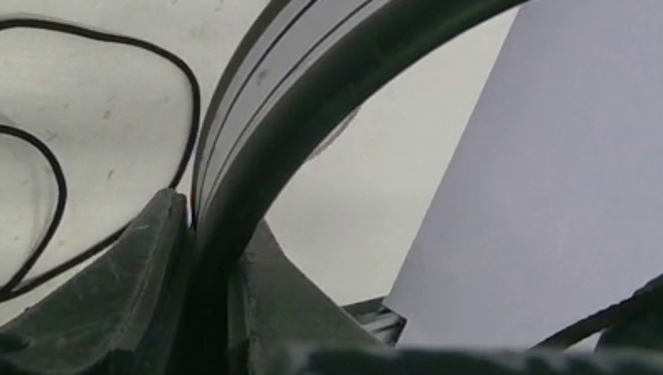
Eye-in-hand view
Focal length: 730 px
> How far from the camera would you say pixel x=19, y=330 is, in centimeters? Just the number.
7.5
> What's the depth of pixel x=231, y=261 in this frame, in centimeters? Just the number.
10.1
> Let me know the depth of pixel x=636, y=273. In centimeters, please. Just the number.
78.2
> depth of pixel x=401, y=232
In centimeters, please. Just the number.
81.6
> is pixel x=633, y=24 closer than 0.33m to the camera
No
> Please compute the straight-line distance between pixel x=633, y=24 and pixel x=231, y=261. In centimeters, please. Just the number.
76.8
